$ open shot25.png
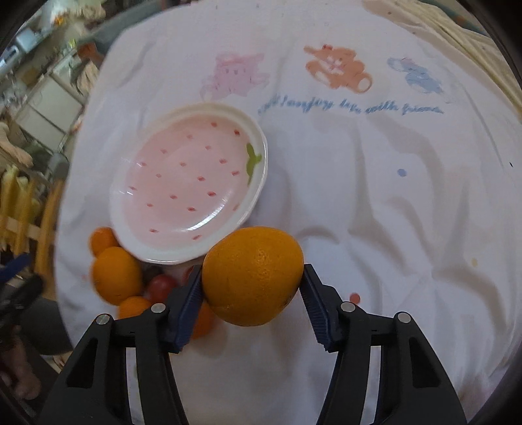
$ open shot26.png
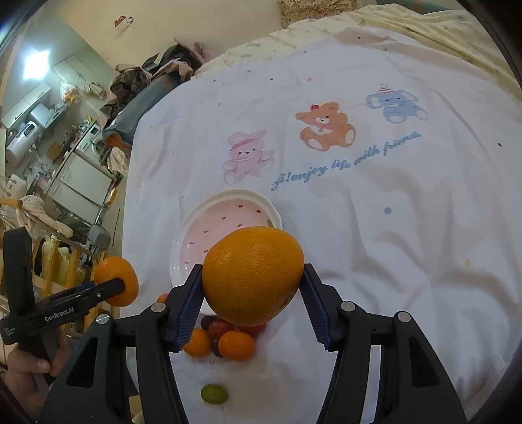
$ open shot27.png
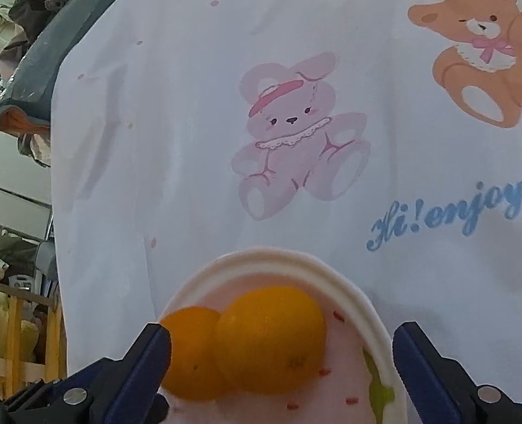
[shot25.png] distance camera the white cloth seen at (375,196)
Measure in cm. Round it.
about 16 centimetres
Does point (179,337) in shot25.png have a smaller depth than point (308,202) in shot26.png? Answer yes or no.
yes
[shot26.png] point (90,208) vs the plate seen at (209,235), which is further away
point (90,208)
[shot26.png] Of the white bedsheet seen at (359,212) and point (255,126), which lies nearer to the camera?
the white bedsheet seen at (359,212)
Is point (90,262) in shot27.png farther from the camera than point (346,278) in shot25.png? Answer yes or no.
yes
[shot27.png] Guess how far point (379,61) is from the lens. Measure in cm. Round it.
about 21 centimetres
